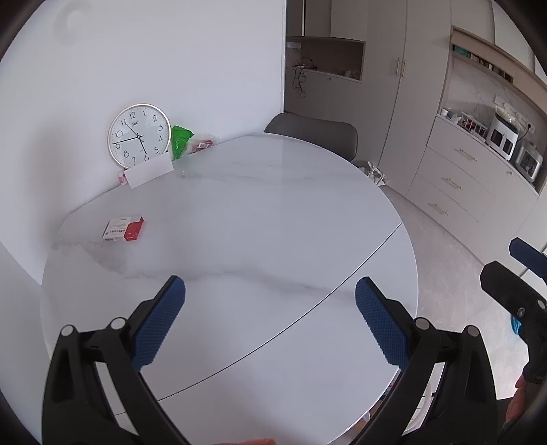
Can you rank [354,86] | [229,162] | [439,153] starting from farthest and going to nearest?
[354,86] → [439,153] → [229,162]

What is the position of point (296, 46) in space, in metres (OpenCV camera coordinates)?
(0.360, -2.326, 2.034)

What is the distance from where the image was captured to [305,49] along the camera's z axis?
2006 mm

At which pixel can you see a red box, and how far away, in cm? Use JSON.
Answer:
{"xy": [124, 230], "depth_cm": 50.5}

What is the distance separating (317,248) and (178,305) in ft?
1.428

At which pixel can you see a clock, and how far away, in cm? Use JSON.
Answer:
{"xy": [139, 136], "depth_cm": 62.8}

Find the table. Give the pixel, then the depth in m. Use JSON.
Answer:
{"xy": [274, 223], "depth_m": 0.560}

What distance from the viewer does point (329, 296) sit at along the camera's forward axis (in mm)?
413

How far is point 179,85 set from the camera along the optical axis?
62.8cm

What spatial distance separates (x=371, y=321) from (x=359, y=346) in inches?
13.21

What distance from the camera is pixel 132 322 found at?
66mm

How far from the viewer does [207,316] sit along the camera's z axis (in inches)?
14.93

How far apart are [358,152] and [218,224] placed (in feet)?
6.529

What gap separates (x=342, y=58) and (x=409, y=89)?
0.926 meters

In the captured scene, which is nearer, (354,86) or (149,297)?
(149,297)

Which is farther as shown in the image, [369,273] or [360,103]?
[360,103]

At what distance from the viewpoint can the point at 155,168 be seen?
698 millimetres

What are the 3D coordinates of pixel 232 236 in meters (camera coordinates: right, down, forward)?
(-0.095, 0.034, 0.527)

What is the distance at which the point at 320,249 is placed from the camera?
500mm

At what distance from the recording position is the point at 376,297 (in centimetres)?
8.4
